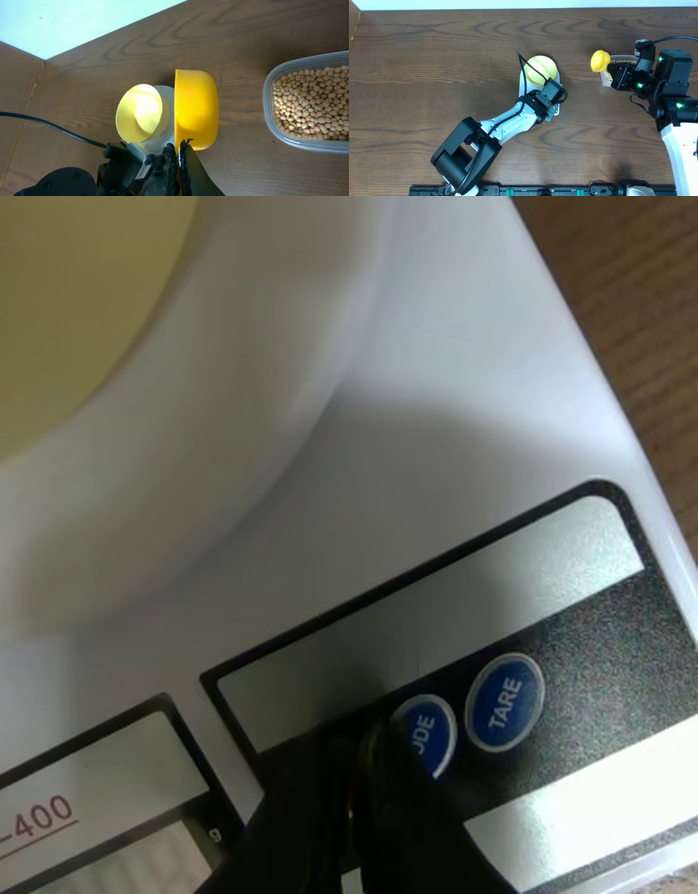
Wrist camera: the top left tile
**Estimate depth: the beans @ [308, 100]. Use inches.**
About 9.2 inches

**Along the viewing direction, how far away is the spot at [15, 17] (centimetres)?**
About 62.5 centimetres

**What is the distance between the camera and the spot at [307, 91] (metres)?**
About 0.237 metres

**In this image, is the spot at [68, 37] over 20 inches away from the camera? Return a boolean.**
True

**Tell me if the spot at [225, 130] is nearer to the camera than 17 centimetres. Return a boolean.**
False

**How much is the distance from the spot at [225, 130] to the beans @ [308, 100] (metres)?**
About 0.141 metres

